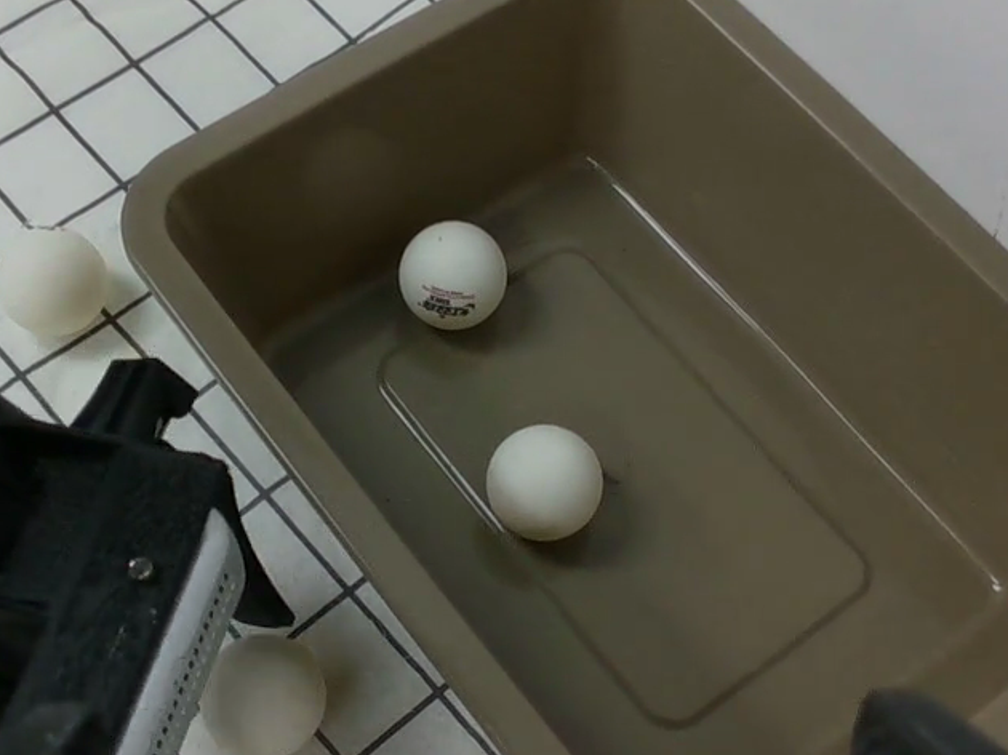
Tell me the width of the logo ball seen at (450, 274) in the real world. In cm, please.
4.0
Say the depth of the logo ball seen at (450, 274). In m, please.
0.530
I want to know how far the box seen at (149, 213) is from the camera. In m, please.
0.471
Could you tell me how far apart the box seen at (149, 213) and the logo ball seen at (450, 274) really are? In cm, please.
11.5
